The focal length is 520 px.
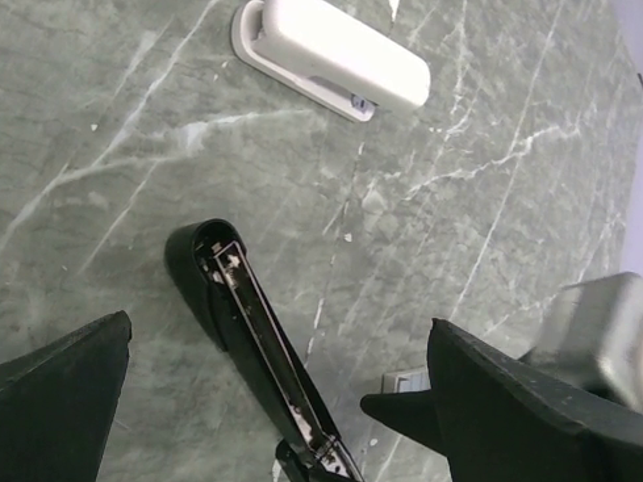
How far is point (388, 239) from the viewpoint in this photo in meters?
0.353

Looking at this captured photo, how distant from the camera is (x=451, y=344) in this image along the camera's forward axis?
0.125 m

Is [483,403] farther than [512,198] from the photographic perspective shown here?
No

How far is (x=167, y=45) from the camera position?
229mm

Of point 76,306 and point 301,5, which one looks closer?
point 76,306

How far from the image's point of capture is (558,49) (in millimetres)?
562

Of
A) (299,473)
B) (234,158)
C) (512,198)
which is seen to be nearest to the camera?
(234,158)

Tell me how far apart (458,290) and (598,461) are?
1.200 ft

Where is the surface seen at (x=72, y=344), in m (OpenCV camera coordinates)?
(-0.056, 0.023, 0.112)

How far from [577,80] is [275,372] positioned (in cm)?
54.1

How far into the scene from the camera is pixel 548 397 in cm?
8.9

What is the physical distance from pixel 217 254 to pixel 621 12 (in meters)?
0.751

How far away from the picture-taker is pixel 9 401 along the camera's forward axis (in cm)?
8.4

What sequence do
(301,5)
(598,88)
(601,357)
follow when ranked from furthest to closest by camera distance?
(598,88) > (301,5) > (601,357)

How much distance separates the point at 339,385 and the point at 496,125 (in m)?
0.278

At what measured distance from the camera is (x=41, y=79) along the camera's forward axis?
0.627 feet

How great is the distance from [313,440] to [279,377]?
0.044 m

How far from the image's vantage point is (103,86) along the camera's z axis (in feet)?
0.684

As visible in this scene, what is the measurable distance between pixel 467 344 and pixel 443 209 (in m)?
0.295

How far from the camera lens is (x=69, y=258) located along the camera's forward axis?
0.199m

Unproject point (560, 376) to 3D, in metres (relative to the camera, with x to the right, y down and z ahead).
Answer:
(0.065, 0.037, 0.140)

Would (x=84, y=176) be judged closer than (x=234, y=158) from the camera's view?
Yes

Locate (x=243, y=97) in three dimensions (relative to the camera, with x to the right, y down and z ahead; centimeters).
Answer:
(-3.9, -7.2, 26.1)
